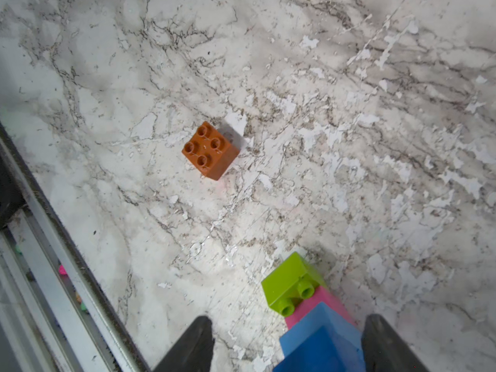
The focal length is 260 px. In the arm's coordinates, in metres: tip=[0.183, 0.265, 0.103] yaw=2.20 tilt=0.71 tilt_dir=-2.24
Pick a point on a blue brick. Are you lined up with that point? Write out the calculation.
Blue brick: pixel (321, 360)
Where the gripper would land if lowered straight down: (306, 298)
Gap right in the picture ≈ 0.012 m
Gap up in the picture ≈ -0.015 m
Picture right, in the arm's axes = (cos(yaw), sin(yaw)) = (cos(2.20), sin(2.20)) = (-0.589, 0.808)
Picture up, in the arm's axes = (-sin(yaw), cos(yaw)) = (-0.808, -0.589)
Move = gap right · picture right + gap up · picture up = 0.012 · (-0.589, 0.808) + (-0.015) · (-0.808, -0.589) = (0.005, 0.019) m
Target = tip + move = (0.183, 0.265) + (0.005, 0.019) = (0.188, 0.284) m
Distance to move = √(0.005² + 0.019²) = 0.01965 m
Lined up (within 0.02 m)? 0.01965 < 0.02, so yes
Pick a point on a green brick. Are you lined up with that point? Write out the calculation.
Green brick: pixel (291, 275)
Where the gripper would land if lowered straight down: (306, 298)
Gap right in the picture ≈ -0.010 m
Gap up in the picture ≈ 0.012 m
Picture right, in the arm's axes = (cos(yaw), sin(yaw)) = (cos(2.20), sin(2.20)) = (-0.589, 0.808)
Picture up, in the arm's axes = (-sin(yaw), cos(yaw)) = (-0.808, -0.589)
Move = gap right · picture right + gap up · picture up = -0.010 · (-0.589, 0.808) + 0.012 · (-0.808, -0.589) = (-0.004, -0.015) m
Target = tip + move = (0.183, 0.265) + (-0.004, -0.015) = (0.179, 0.250) m
Distance to move = √((-0.004)² + (-0.015)²) = 0.016 m
Lined up (within 0.02 m)? 0.016 < 0.02, so yes
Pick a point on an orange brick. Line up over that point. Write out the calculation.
Orange brick: pixel (211, 150)
Where the gripper would land if lowered straight down: (306, 298)
Gap right in the picture ≈ -0.076 m
Gap up in the picture ≈ 0.098 m
Picture right, in the arm's axes = (cos(yaw), sin(yaw)) = (cos(2.20), sin(2.20)) = (-0.589, 0.808)
Picture up, in the arm's axes = (-sin(yaw), cos(yaw)) = (-0.808, -0.589)
Move = gap right · picture right + gap up · picture up = -0.076 · (-0.589, 0.808) + 0.098 · (-0.808, -0.589) = (-0.034, -0.119) m
Target = tip + move = (0.183, 0.265) + (-0.034, -0.119) = (0.149, 0.146) m
Distance to move = √((-0.034)² + (-0.119)²) = 0.124 m
Lined up to begin with (within 0.02 m)? 0.124 ≥ 0.02, so no
